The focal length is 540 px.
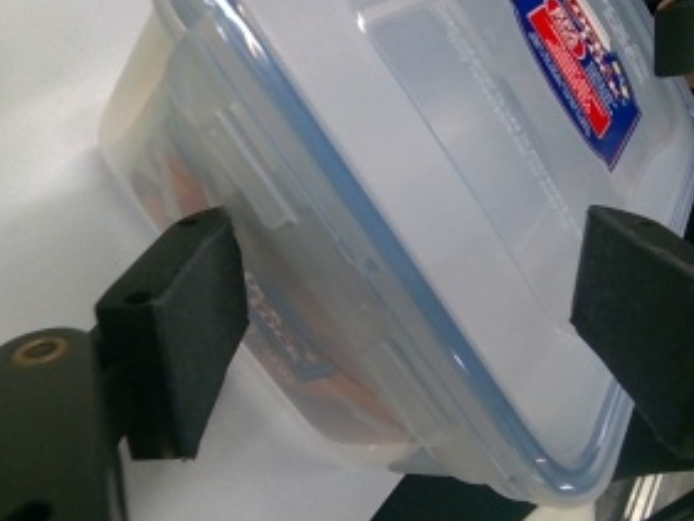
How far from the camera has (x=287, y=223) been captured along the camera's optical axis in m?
0.088

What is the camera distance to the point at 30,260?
11.8cm

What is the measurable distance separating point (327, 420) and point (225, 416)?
25mm

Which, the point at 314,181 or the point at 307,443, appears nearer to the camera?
the point at 314,181

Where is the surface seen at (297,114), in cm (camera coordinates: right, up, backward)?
(-0.7, 2.1, -7.6)

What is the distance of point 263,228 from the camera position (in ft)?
0.303

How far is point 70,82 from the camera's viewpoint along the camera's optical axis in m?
0.136

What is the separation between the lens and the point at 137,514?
11.3cm

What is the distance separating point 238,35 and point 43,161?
0.254ft

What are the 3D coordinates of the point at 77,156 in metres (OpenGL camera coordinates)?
(-0.064, 0.025, -0.131)

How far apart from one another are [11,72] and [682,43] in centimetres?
19.9

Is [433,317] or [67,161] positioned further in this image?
[67,161]

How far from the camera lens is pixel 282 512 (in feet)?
0.427

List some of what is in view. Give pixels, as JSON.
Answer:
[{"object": "box", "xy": [445, 146]}]

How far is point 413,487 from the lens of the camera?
163 mm

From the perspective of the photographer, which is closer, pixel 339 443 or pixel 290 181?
pixel 290 181

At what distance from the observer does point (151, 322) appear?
0.222 feet

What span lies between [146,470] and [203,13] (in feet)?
0.305
